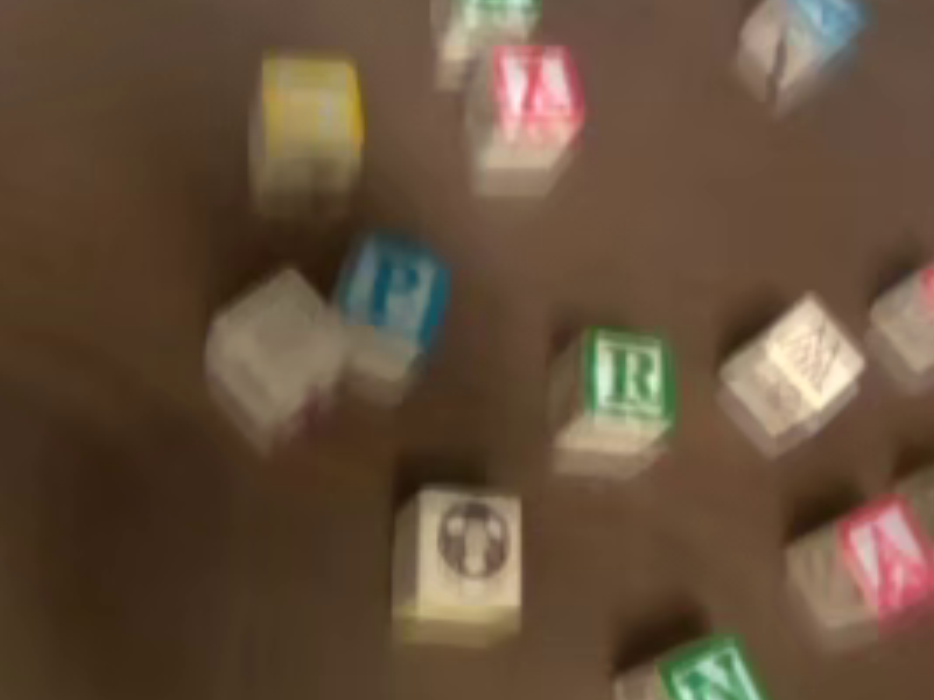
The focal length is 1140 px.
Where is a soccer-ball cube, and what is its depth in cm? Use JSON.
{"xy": [278, 334], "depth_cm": 32.1}
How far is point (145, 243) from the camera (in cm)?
35.2
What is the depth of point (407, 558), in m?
0.320
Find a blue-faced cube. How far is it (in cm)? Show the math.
Position in the image: (397, 285)
Edge pixels: (357, 383), (412, 247)
Size in the image = √((412 − 357)² + (383 − 247)²) = 147 px
Actual size ≈ 4.7 cm
Depth = focal length × actual size ÷ size in the image = 1140 × 4.7 ÷ 147 = 36.4 cm
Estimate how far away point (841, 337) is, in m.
0.380
